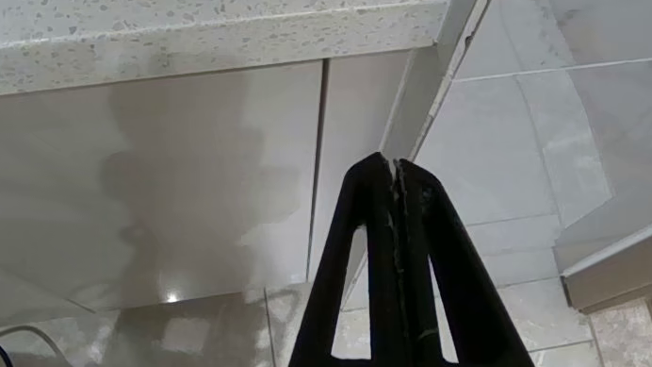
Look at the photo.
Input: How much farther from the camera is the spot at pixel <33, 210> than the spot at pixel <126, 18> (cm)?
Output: 21.9 cm.
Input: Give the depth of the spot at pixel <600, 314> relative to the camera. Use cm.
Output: 97.1 cm.
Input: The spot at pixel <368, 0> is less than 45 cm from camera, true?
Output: Yes.
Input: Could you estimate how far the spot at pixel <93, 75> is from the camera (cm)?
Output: 29.2 cm.
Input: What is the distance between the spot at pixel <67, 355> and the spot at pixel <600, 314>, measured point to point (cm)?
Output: 85.3 cm.
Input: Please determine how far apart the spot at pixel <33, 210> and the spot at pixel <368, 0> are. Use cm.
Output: 34.7 cm.
